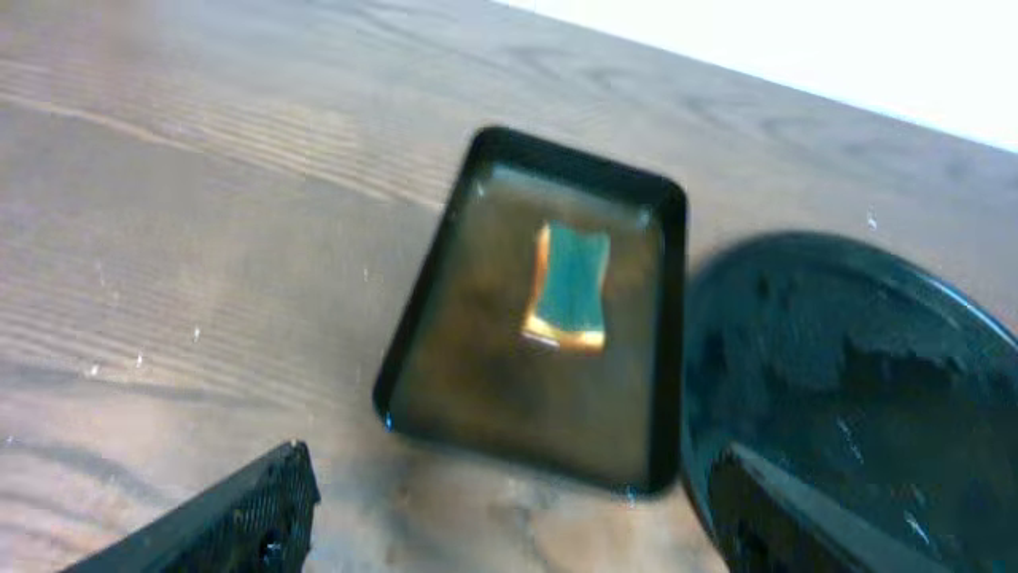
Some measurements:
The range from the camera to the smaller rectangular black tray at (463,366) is 352 mm.
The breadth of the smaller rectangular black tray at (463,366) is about 192 mm.
